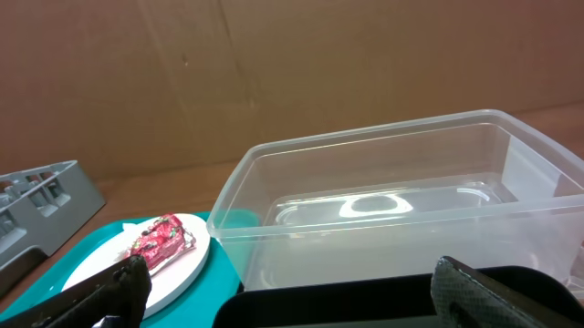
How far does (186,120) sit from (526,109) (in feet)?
2.191

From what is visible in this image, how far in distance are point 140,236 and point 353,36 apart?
460 mm

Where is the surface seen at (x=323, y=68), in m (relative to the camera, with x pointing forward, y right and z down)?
(0.550, 0.063, -0.175)

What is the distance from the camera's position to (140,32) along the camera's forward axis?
0.551 metres

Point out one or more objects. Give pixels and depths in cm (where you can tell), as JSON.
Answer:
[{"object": "plate", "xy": [183, 265], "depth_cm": 36.6}, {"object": "clear tub", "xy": [383, 205]}]

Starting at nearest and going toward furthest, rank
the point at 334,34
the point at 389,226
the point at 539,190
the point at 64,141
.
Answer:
the point at 389,226 → the point at 539,190 → the point at 334,34 → the point at 64,141

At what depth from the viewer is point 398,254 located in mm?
240

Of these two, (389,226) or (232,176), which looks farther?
(232,176)

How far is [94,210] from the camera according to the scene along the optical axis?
58.2cm

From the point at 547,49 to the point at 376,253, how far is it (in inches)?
20.54

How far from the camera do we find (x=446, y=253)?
23.4cm

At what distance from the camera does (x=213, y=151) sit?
2.157ft

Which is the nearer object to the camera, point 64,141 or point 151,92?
point 151,92

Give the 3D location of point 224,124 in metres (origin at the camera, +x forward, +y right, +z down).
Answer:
(0.623, -0.136, -0.081)

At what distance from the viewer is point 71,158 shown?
0.711 metres

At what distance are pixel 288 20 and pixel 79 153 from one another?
1.899 feet

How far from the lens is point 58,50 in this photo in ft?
1.917

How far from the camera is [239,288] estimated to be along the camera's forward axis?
319mm
